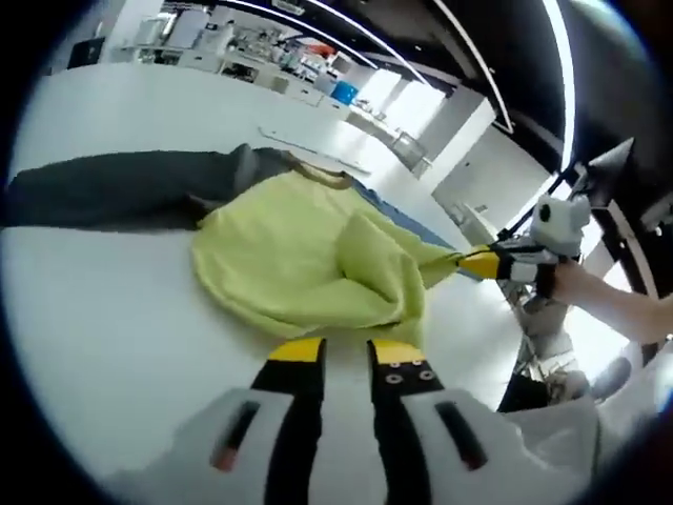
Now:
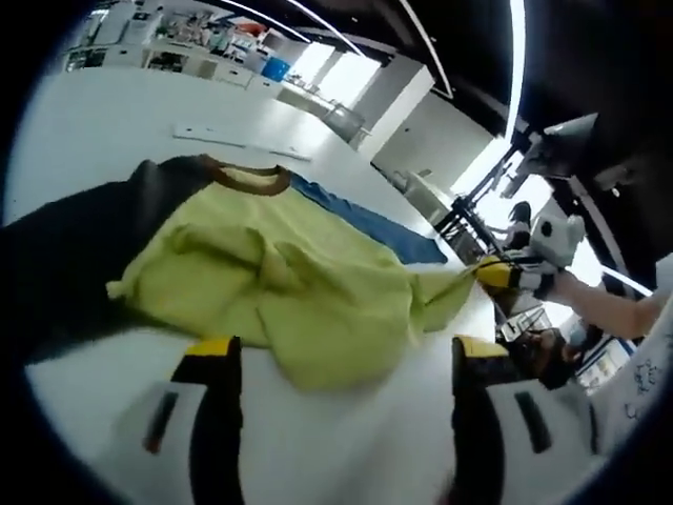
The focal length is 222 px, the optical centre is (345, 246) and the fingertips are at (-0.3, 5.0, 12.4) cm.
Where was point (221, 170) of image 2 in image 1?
[300, 164]
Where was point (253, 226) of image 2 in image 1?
[320, 207]
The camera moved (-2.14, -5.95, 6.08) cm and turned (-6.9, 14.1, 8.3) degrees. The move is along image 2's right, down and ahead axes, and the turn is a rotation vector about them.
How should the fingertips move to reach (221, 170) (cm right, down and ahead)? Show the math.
In image 1: (300, 164)
Lens distortion: too large to triangulate
Estimated depth: about 22.2 cm
Right of the camera: about -14.7 cm
Down from the camera: about -9.0 cm
Offset = (right, down, depth) - fingertips = (-14.7, -9.0, 22.2) - (-0.3, 5.0, 12.4) = (-14.4, -14.0, 9.8) cm
Would closing now pinch that exact spot? no
